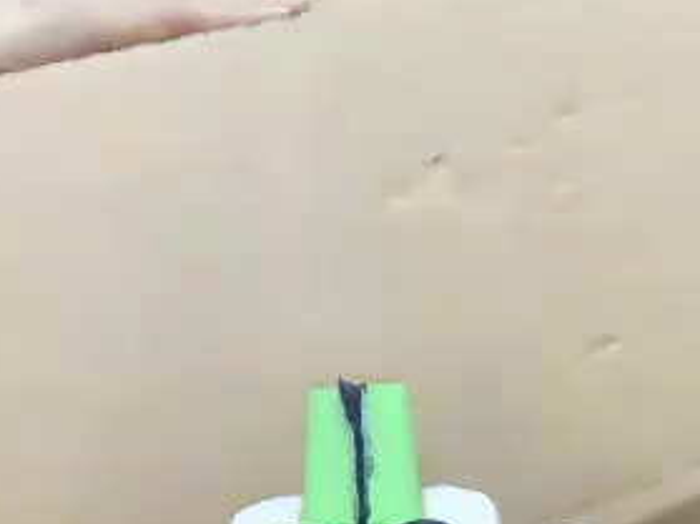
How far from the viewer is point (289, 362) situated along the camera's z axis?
0.554ft

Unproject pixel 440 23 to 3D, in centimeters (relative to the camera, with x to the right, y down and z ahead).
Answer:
(1.9, -4.9, 18.2)

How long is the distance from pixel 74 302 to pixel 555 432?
95 millimetres

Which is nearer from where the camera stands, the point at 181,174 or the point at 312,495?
the point at 312,495

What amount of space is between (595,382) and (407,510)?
0.236 ft

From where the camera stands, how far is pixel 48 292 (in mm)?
166

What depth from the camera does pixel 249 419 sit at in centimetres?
16.6

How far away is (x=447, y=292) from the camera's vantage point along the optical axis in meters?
0.174

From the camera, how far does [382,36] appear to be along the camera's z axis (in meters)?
0.180

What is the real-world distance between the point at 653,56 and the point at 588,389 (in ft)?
0.240

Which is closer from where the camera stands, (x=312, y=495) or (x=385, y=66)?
(x=312, y=495)

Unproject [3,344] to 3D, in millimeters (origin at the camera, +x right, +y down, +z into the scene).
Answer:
(-65, 16, 163)

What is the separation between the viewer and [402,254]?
174 millimetres

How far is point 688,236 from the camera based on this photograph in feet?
0.597

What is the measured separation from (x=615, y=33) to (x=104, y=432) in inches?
5.24

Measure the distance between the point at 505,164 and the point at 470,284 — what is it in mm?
25

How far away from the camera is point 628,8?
0.618 ft

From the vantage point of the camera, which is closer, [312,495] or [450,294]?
[312,495]

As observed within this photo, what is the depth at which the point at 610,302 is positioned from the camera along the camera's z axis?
0.583ft

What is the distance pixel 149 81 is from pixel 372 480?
0.306ft

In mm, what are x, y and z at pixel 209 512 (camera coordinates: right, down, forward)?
(-25, 46, 162)
